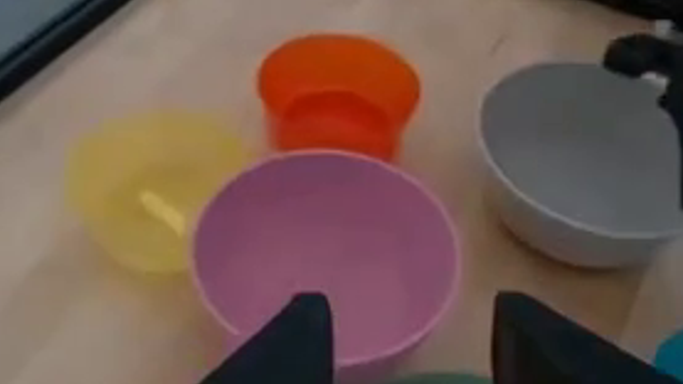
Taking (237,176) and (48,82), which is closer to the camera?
(237,176)

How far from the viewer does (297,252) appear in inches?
18.94

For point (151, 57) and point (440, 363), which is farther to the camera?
point (151, 57)

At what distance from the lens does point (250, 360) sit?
0.084 meters

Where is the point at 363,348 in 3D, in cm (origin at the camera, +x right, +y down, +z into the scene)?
(1.3, 8.8, 45.1)

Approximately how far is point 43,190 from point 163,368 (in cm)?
16.4

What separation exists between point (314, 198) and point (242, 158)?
0.327 ft

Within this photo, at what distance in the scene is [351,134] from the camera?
1.956ft

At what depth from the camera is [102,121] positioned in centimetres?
58.5

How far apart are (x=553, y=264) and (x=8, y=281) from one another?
345mm

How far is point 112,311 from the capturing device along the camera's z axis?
1.568ft

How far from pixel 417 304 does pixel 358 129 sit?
19.0 cm

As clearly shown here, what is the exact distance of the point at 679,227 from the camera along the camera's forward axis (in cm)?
49.8

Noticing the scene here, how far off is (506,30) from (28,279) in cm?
44.7

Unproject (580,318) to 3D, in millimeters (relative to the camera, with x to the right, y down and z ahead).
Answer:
(150, 80, 499)

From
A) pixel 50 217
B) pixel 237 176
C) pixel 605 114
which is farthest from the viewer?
pixel 605 114

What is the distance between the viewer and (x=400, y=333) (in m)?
0.446

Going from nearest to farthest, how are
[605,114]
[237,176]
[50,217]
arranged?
[237,176], [50,217], [605,114]

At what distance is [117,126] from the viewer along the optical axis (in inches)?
22.05

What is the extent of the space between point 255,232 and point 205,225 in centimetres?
3.9

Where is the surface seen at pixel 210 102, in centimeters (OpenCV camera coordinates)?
(-9.9, -6.8, 61.0)

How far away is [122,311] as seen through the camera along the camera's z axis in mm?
478
